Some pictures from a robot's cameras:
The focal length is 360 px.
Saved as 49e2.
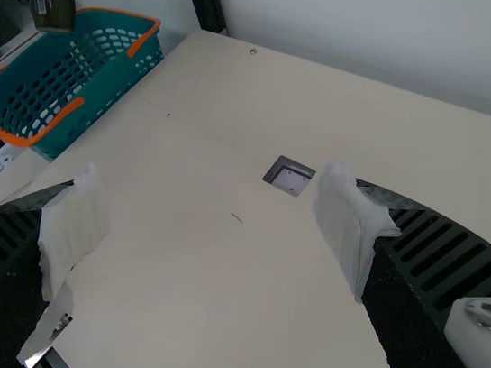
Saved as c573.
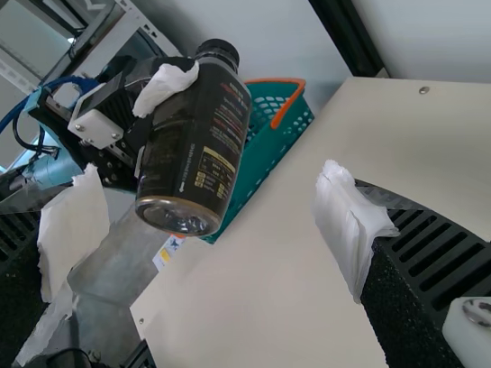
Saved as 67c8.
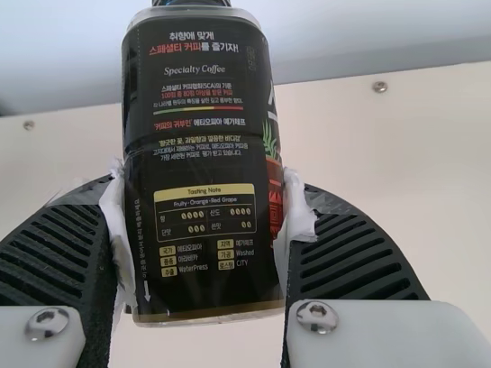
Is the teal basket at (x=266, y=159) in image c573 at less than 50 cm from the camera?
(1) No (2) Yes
1
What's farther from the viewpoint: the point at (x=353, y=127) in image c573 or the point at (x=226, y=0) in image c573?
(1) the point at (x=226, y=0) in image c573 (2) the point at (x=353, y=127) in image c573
1
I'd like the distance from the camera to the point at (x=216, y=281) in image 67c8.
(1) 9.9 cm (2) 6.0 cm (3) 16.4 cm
1
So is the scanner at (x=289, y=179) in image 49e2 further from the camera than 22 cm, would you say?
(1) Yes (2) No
1
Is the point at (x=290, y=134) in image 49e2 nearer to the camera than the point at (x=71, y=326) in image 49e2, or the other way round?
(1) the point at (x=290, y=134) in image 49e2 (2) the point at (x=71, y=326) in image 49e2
2
